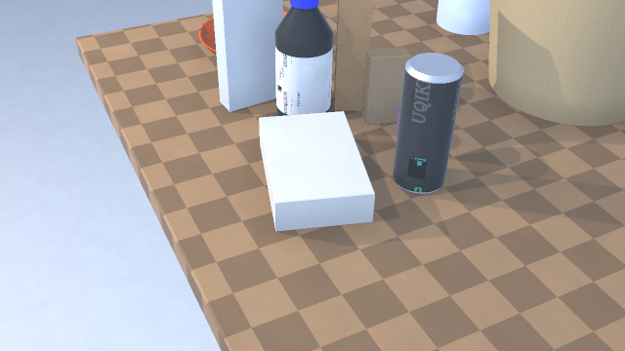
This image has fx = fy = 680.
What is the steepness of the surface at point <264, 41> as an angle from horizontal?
90 deg

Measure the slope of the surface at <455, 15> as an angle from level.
89 deg

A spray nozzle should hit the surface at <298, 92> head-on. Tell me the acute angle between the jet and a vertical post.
90 deg

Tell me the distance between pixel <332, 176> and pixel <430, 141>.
97 mm

